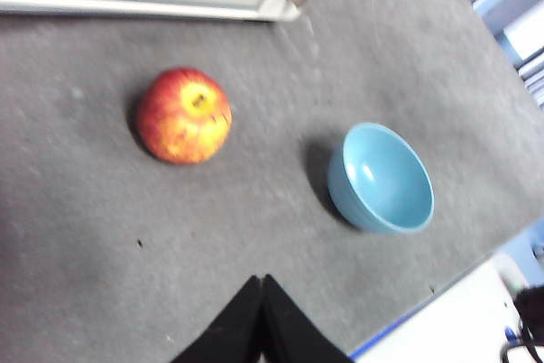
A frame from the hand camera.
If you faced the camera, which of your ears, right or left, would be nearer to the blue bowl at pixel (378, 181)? left
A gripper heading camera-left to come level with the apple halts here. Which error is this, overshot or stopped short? stopped short
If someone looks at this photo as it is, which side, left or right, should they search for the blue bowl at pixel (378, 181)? right
